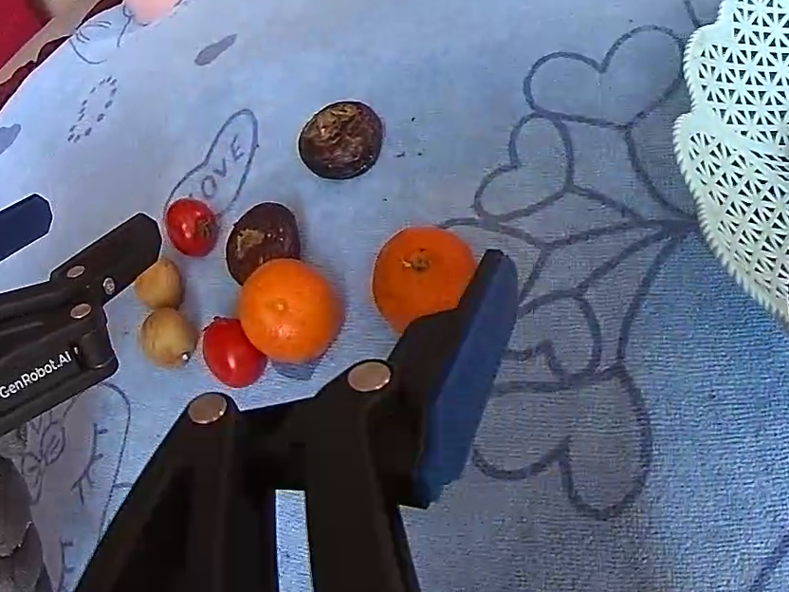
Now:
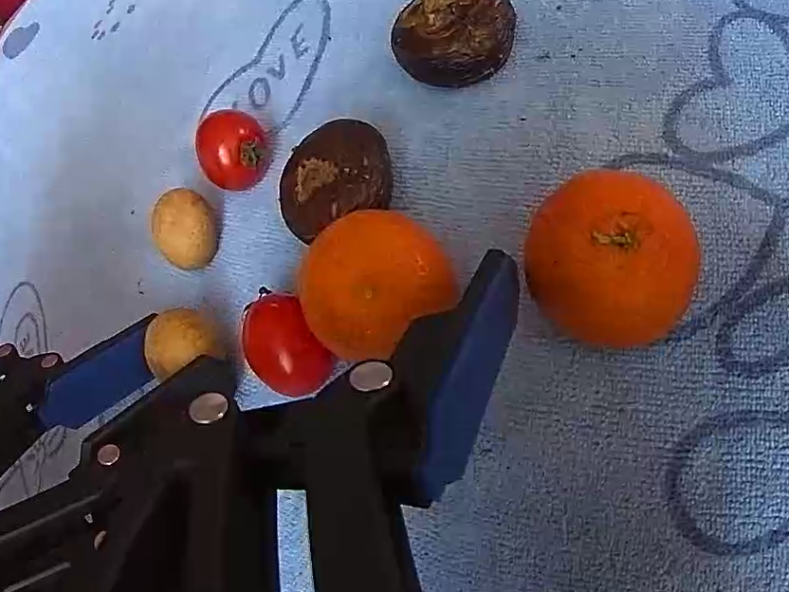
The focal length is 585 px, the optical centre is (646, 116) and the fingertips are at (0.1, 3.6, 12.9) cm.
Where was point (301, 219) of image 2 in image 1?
[239, 270]
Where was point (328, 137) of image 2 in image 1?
[257, 214]
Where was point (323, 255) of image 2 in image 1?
[253, 287]
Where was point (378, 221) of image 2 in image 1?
[289, 264]
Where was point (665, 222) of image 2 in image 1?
[449, 254]
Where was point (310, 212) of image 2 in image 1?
[245, 265]
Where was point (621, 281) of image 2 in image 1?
[419, 292]
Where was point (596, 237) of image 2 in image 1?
[404, 264]
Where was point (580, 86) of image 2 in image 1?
[423, 174]
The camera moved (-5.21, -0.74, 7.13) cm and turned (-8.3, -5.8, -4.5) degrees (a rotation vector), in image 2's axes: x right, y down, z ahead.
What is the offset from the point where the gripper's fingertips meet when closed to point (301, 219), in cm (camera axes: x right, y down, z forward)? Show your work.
In image 1: (239, 270)
Lens distortion: too large to triangulate
Depth by eye ≈ 14.0 cm
Right of the camera ≈ -9.6 cm
Down from the camera ≈ 2.9 cm
From the fingertips = (right, down, depth) - fingertips = (-9.6, 2.9, 14.0) - (0.1, 3.6, 12.9) = (-9.7, -0.7, 1.1) cm
Would closing now pinch that exact spot? no
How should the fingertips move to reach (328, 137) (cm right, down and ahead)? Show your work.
In image 1: (257, 214)
Lens distortion: too large to triangulate
Depth by eye ≈ 15.0 cm
Right of the camera ≈ -9.1 cm
Down from the camera ≈ 0.6 cm
From the fingertips = (right, down, depth) - fingertips = (-9.1, 0.6, 15.0) - (0.1, 3.6, 12.9) = (-9.2, -3.0, 2.1) cm
Would closing now pinch that exact spot? no
